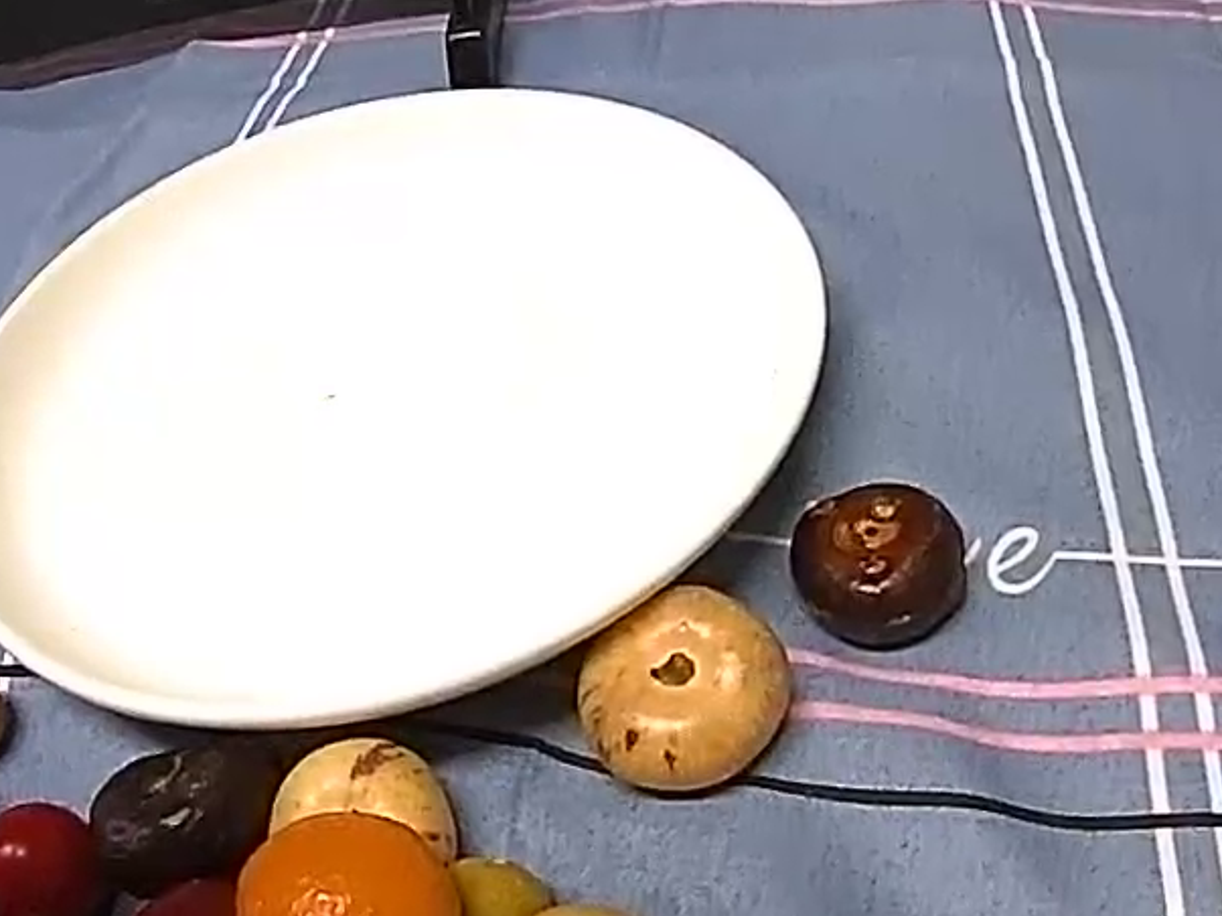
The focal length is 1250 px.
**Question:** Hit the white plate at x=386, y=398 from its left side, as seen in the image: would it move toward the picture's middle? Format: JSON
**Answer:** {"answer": "yes"}

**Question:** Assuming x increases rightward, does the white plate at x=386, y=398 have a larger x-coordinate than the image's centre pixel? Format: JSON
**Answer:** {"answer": "no"}

